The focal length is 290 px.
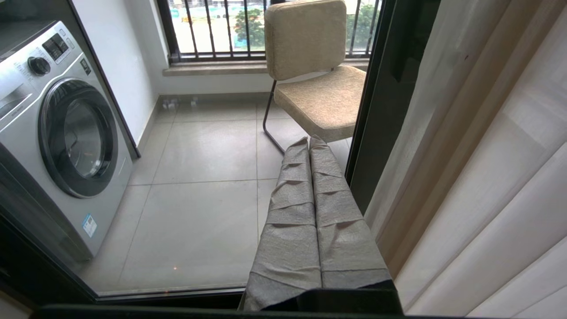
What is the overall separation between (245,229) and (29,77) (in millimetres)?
984

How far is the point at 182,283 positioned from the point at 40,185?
0.625m

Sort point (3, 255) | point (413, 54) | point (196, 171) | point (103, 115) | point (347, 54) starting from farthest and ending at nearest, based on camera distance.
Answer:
point (347, 54) → point (196, 171) → point (103, 115) → point (3, 255) → point (413, 54)

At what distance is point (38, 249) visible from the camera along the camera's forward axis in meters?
0.783

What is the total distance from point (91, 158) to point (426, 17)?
1.324 meters

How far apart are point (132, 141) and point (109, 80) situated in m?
0.349

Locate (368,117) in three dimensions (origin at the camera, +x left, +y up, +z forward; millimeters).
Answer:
(-151, 78, 528)

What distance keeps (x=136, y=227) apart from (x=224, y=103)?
1.109 metres

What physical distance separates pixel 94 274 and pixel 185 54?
1.498 meters

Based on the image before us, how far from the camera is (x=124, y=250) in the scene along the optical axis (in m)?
1.279

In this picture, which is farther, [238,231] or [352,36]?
[352,36]

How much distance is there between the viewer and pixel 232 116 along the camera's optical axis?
6.650ft

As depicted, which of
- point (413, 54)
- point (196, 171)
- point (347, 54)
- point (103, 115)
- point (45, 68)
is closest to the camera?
point (413, 54)

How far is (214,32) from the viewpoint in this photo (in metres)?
1.962

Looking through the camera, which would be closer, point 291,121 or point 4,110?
point 4,110

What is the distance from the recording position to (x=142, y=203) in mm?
1471

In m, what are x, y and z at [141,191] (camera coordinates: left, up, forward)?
(0.780, -0.170, 1.529)

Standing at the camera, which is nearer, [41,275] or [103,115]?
[41,275]

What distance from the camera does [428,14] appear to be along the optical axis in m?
0.408

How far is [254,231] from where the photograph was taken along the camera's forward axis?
1361 mm

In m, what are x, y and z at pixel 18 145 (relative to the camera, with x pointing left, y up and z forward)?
(0.797, 0.042, 0.839)

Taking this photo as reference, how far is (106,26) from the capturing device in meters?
1.425

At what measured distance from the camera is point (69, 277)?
89.9 cm
